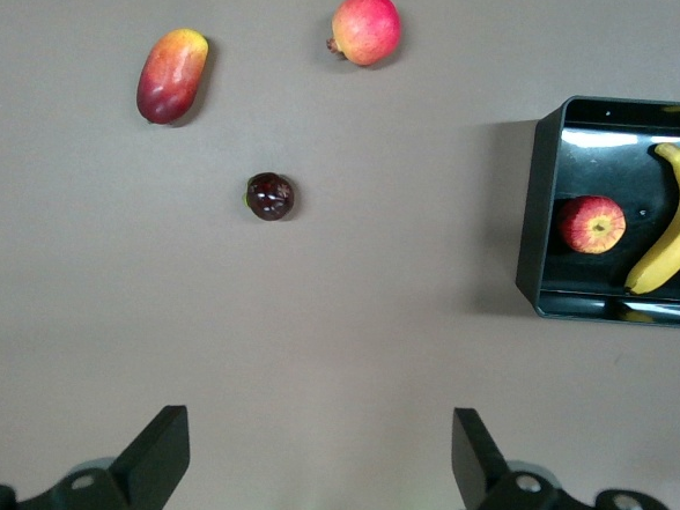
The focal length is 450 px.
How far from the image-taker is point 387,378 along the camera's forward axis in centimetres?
63.4

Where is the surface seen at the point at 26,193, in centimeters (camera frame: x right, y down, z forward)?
(-43.5, -8.5, 62.5)

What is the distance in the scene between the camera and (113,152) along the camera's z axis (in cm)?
60.9

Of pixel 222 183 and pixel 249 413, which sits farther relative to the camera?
pixel 249 413

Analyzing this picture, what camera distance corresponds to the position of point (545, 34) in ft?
1.80

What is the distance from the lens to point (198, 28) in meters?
0.58

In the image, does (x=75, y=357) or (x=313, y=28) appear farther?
(x=75, y=357)

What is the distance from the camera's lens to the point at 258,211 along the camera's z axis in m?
0.56

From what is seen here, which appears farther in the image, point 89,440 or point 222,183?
point 89,440

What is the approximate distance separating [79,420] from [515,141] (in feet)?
2.44

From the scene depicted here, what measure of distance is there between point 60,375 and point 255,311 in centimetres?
31.6

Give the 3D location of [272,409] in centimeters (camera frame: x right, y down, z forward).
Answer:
(-9.9, 22.7, 65.4)

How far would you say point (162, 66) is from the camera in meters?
0.53

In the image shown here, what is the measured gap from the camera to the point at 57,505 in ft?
0.32

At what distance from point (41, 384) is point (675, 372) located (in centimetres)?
91.8

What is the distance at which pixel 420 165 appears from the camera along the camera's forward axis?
58.3cm

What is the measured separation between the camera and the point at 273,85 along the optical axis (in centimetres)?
58.0

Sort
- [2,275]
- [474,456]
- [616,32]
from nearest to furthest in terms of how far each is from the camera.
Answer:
[474,456], [616,32], [2,275]

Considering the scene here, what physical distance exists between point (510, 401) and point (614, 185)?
32.4 cm

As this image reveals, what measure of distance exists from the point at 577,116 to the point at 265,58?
1.285 feet

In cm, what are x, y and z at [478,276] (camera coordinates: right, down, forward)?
(18.7, 3.0, 60.2)

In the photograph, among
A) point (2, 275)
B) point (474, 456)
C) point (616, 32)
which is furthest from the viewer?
point (2, 275)

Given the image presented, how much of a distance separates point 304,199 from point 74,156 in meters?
0.32
